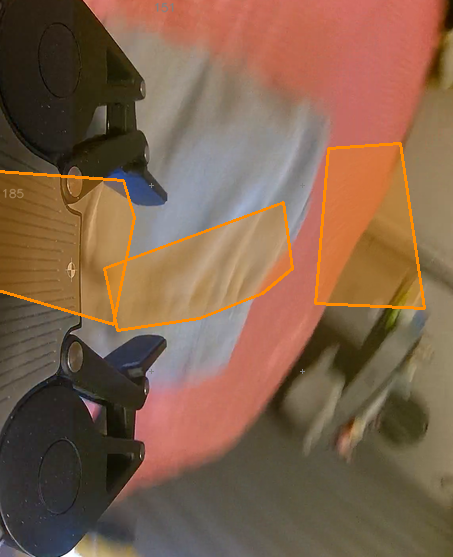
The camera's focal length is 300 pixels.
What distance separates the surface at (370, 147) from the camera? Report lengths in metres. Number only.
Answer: 0.40
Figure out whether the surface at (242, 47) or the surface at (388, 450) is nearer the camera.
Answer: surface at (242, 47)
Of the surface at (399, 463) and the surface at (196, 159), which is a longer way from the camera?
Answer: surface at (399, 463)
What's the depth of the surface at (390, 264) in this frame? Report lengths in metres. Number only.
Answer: 1.43
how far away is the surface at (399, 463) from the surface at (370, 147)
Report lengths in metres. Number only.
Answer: 2.21
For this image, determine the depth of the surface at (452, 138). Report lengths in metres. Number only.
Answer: 1.22
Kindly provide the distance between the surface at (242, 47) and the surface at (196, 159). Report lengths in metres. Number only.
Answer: 0.11
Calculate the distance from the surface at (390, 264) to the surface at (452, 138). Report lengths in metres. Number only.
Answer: 0.89
